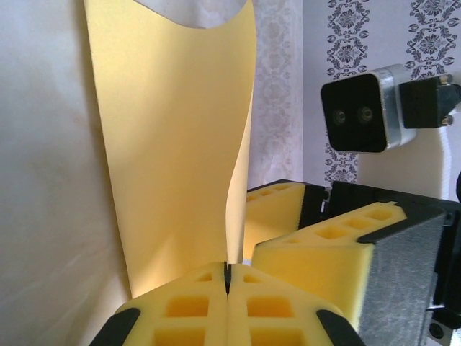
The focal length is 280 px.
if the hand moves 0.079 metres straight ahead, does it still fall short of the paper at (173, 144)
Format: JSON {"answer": false}
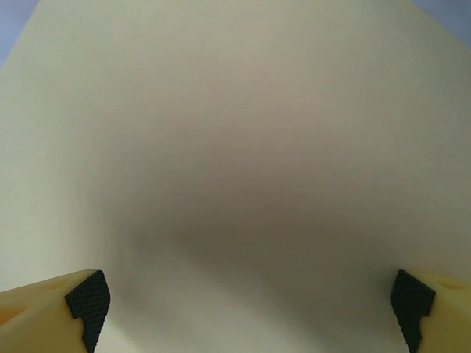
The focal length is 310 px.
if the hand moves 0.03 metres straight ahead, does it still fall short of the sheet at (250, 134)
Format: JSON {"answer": false}
